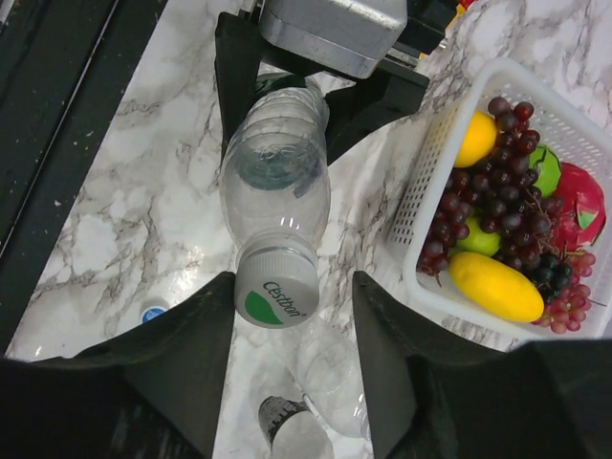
[request] Hey, quick one: is the yellow lemon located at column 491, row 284 or the white-green cap located at column 277, row 281 the smaller object in real life?
[reply] The white-green cap
[request] which direction does the yellow lemon need to be dragged to reach the white-green cap located at column 277, row 281, right or left?
[reply] Left
[request] To get to the bottle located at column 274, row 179 in this view, which way must the yellow lemon slide, left or right?
[reply] Left
[request] In image coordinates, must the white-green cap located at column 277, row 281 move up or down to reach the bottle?
[reply] Up
[request] In the photo, compared with the bottle, is the yellow lemon down or up?
[reply] Down
[request] In this wrist-camera image, is the bottle farther from the camera than the yellow lemon or closer to it?
[reply] Closer
[request] With the camera as the reference point, is the white-green cap located at column 277, row 281 farther or closer than the yellow lemon?
[reply] Closer
